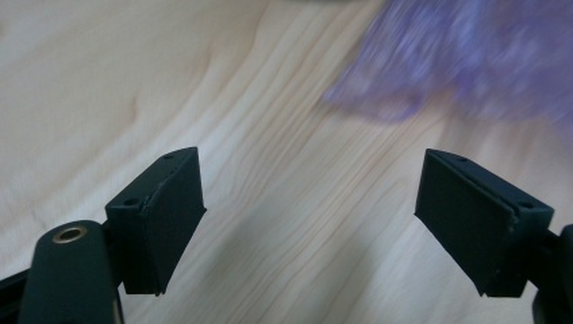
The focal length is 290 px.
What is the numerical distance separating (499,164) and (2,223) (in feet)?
0.746

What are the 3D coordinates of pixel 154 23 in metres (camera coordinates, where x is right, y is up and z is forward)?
(-0.082, 0.086, 0.181)

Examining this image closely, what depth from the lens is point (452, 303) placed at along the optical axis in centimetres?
11.5

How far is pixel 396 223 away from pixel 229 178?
78mm

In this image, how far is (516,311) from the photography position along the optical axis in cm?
11.1

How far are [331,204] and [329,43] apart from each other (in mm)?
107

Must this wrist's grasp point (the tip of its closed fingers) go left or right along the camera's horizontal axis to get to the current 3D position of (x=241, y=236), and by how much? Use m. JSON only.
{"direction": "left", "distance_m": 0.029}

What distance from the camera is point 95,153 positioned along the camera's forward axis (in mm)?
135

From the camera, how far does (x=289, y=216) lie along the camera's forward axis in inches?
5.04

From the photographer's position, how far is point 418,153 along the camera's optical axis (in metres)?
0.149

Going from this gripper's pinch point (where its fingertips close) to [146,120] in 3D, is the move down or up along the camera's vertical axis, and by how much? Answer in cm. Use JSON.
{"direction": "up", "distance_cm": 2.3}

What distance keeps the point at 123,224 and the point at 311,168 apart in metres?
0.090

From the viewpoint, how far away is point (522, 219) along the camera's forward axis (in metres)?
0.064

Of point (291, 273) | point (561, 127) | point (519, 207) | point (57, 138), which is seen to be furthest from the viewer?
point (561, 127)

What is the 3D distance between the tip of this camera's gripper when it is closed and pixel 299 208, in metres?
0.026

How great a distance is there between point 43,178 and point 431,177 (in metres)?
0.156

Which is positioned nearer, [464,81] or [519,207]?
[519,207]

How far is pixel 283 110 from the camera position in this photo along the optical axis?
6.12 inches

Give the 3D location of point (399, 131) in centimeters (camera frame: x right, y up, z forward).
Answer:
(5.9, 1.6, 15.4)

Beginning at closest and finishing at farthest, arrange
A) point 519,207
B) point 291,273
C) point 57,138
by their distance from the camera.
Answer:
point 519,207
point 291,273
point 57,138

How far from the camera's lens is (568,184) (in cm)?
14.6

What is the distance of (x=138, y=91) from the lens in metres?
0.155

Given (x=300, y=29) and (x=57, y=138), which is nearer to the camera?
(x=57, y=138)

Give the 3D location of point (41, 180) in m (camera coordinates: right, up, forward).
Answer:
(-0.107, -0.008, 0.127)

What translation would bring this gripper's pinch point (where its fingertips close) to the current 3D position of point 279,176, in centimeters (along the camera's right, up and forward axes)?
(-1.3, -0.5, 2.5)

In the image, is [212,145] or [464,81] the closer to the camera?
[212,145]

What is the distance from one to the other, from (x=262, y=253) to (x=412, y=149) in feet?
0.299
